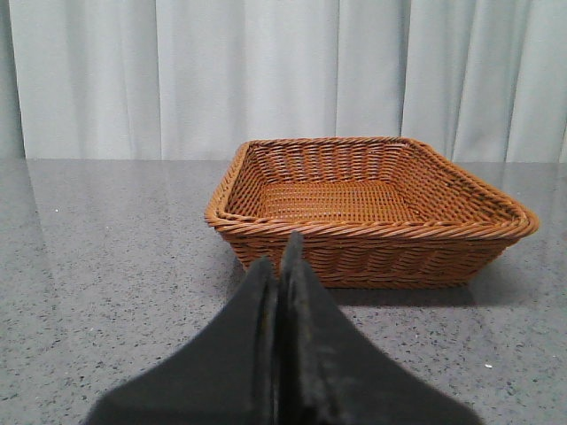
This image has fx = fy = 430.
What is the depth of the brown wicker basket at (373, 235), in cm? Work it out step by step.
Physical size ≈ 24.1 cm
Edge pixels: (205, 212), (533, 212)
Size in the image = 533 − 205 = 328 px
Distance from the camera = focal length × physical size / size in the image = 430 × 24.1 / 328 = 31.6 cm
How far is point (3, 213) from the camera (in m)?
0.530
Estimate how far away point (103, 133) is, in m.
0.797
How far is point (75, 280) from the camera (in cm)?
36.4
